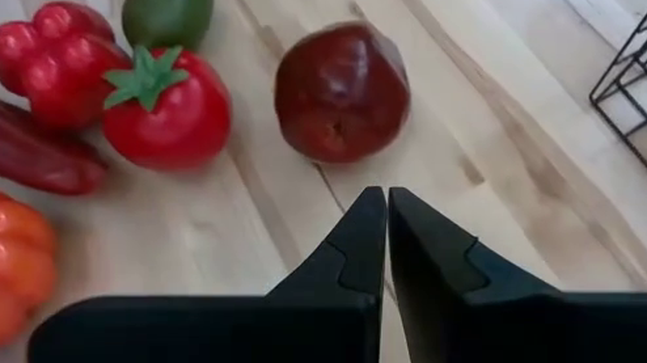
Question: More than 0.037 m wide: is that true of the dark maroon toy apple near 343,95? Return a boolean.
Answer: True

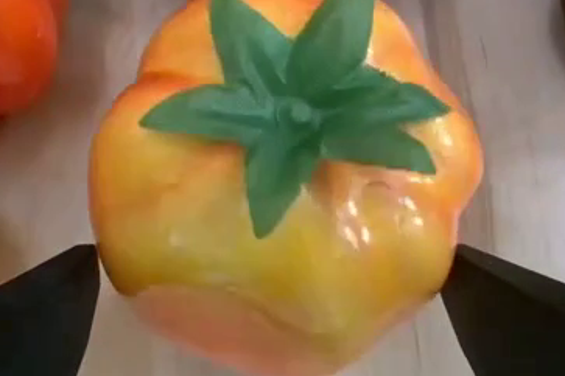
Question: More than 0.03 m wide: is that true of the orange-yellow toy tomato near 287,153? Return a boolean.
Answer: True

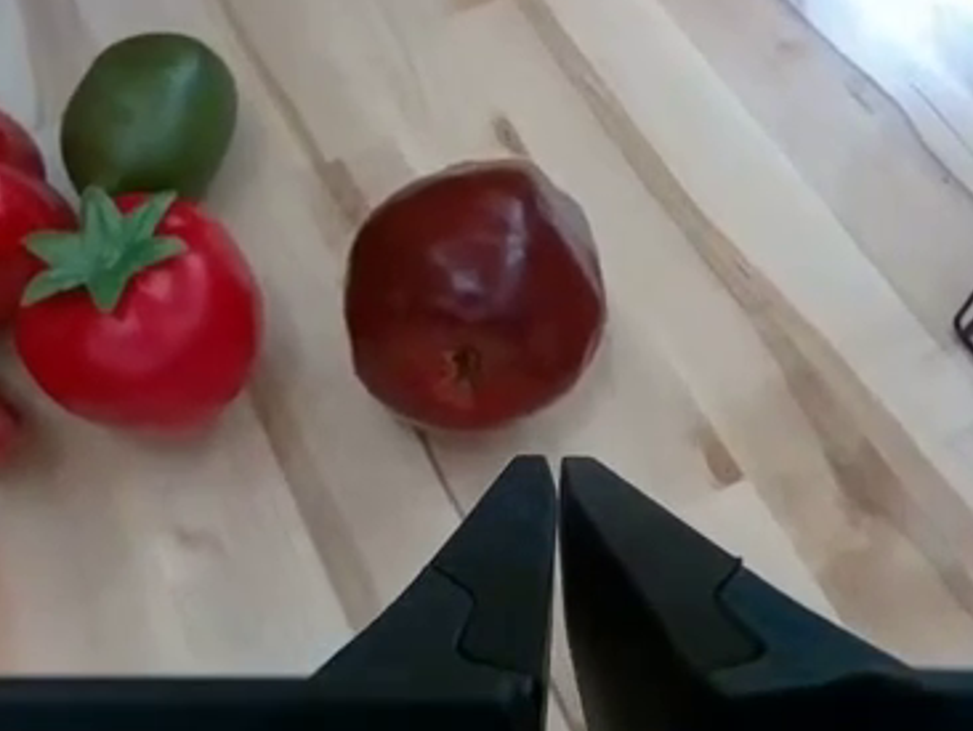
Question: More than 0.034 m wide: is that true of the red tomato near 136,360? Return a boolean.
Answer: True

